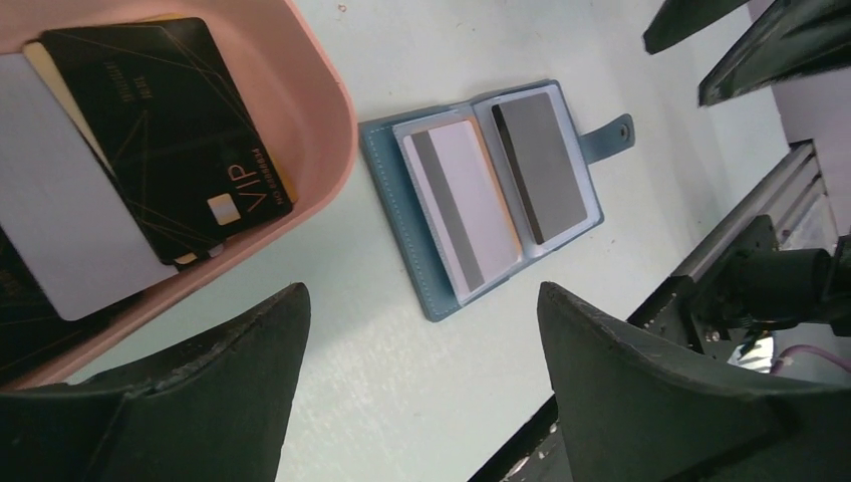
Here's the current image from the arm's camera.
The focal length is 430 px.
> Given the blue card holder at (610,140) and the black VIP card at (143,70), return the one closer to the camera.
The black VIP card is closer.
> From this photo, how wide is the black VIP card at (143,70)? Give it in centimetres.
Best guess: 5.3 cm.
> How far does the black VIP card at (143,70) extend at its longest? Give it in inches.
Best guess, 3.3 in.
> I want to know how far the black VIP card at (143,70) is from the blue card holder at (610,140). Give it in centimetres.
Close to 25.5 cm.
